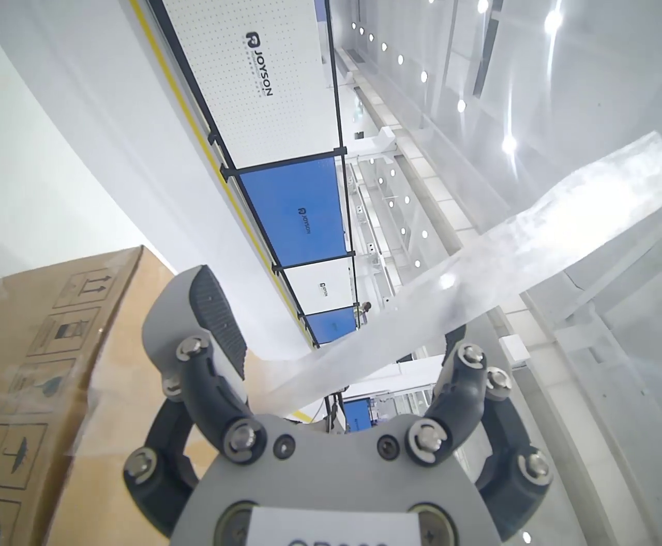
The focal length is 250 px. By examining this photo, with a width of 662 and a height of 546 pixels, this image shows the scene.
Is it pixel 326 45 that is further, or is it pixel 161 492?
pixel 326 45

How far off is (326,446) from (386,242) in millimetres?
7146

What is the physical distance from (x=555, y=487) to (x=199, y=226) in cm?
667.4

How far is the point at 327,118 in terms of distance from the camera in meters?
2.088

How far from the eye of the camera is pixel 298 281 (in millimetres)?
3789

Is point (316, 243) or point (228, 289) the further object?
point (316, 243)

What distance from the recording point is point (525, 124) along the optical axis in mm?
4075

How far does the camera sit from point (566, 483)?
375.5 cm

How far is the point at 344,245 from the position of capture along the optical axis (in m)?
3.294

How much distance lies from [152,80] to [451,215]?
580.8 centimetres

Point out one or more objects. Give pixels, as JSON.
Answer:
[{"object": "clear tape strip", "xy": [466, 279]}]

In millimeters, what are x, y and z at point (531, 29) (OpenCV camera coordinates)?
(3104, -3906, 3463)

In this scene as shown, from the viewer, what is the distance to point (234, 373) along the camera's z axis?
8.7cm

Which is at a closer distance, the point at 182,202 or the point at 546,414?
the point at 182,202

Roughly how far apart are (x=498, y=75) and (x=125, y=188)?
6022mm

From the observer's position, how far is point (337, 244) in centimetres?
326.7

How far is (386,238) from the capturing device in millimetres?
7118

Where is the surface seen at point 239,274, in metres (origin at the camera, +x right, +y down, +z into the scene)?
(-0.927, 0.013, 2.337)
